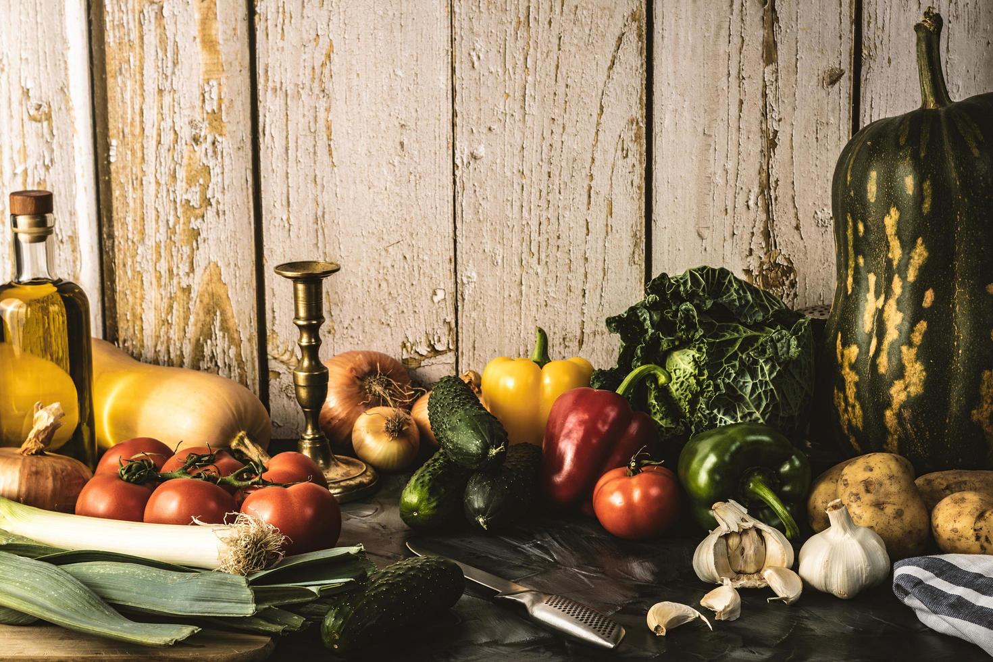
**need width of the savoy cabbage seen at (x=715, y=354)
A rough figure will do. Reply in plain English.**
Close to 17cm.

**need width of the red bell pepper seen at (x=593, y=439)
A rough figure will do. Reply in plain English.**
Close to 7cm.

**Tell me the distance from the viewpoint to the brass candlestick seen at (x=316, y=383). A rough figure will do. Reply in plain English.**
It's 116cm away.

**length the red bell pepper seen at (x=593, y=439) please
A rough figure will do. Reply in plain English.**
I'd say 13cm.

